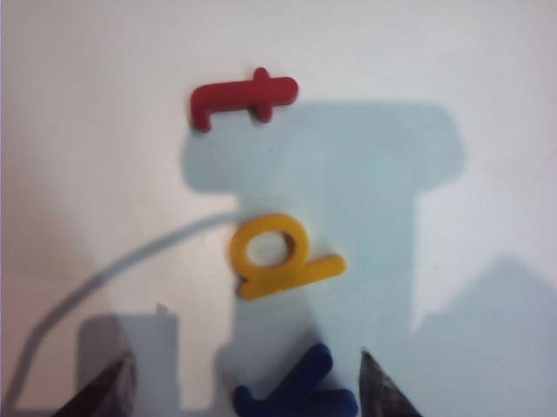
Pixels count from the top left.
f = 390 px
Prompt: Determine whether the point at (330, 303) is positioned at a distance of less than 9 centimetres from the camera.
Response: no

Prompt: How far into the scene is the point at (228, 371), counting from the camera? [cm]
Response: 11.9 centimetres

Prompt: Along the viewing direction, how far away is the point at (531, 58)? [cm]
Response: 11.8 centimetres

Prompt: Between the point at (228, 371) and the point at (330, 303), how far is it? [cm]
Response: 3.7 centimetres

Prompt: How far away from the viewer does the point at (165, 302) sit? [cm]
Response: 11.9 centimetres

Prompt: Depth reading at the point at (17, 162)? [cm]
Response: 11.7 centimetres

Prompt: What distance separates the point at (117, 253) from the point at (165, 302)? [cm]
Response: 2.0 centimetres

